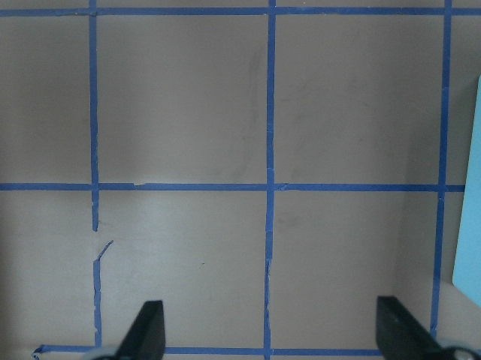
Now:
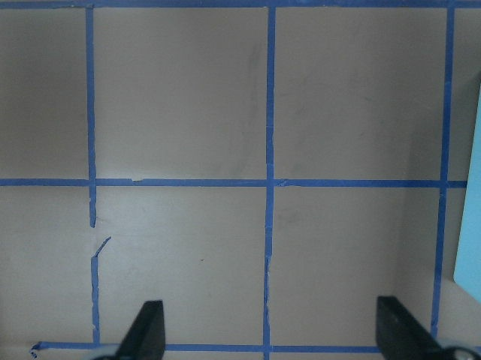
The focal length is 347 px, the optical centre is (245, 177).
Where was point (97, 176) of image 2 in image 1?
[100, 181]
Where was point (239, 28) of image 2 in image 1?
[239, 35]
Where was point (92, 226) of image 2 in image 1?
[95, 230]
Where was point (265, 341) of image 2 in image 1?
[266, 344]
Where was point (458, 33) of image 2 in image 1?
[455, 40]
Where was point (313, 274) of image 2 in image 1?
[313, 278]
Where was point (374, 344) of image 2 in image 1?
[375, 346]
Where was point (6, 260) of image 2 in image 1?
[9, 264]
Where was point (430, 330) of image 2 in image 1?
[429, 331]
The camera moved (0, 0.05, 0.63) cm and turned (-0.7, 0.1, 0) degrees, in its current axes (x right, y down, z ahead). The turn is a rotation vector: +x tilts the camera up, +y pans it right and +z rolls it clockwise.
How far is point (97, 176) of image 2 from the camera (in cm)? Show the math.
Match in image 1: (100, 181)
Lens distortion: small
Without the rotation = (100, 181) rotated by (0.7, -0.1, 0) degrees = (99, 177)
Parallax in x = 99 − 97 = 2 px, too small to triangulate
Depth by eye ≈ 48.2 cm
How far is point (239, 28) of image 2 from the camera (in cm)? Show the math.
Match in image 1: (239, 35)
Lens distortion: small
Without the rotation = (239, 35) rotated by (0.7, -0.1, 0) degrees = (238, 30)
Parallax in y = 30 − 28 = 2 px, too small to triangulate
Depth by eye ≈ 46.3 cm
